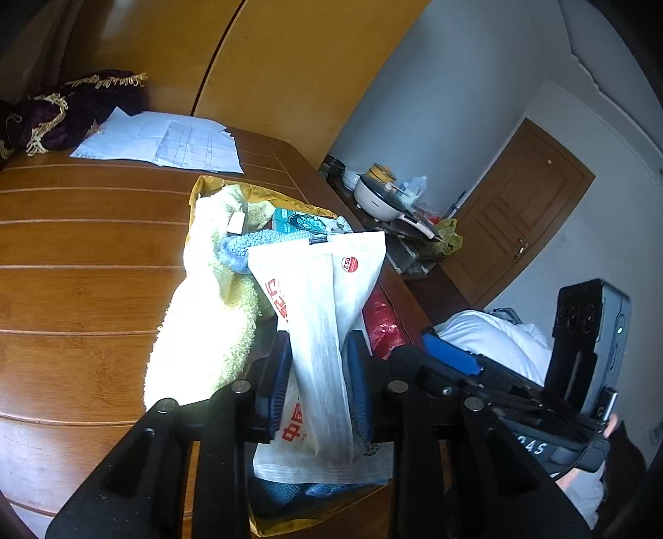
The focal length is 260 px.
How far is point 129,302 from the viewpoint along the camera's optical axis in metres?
0.155

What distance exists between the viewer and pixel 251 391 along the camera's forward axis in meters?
0.079

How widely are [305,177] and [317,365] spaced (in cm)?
45.8

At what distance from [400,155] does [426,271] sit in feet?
3.225

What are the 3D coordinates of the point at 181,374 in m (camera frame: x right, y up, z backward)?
(-0.066, -0.050, -0.103)

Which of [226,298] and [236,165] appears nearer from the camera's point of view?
[226,298]

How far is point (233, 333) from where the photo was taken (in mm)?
123

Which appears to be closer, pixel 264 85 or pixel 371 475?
pixel 371 475

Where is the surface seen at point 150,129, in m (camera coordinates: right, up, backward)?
(-0.310, 0.261, -0.340)

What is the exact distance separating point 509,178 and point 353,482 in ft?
9.385

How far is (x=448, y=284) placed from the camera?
2547 millimetres

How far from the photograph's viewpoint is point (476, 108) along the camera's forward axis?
1.435 m

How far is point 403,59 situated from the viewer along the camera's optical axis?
3.321 ft

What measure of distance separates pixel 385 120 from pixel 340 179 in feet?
1.656

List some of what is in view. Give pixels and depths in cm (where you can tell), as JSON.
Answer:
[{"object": "small teal-printed pack", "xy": [302, 219], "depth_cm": 24.4}, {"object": "white packet", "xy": [319, 314], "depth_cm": 11.7}, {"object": "desk", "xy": [83, 257]}, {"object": "purple fringed cloth", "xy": [62, 108]}, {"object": "yellow towel", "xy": [206, 314], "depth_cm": 12.1}]

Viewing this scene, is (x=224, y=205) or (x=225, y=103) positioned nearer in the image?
(x=224, y=205)

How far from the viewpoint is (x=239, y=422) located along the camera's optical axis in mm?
67

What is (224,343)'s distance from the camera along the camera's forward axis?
11.8cm
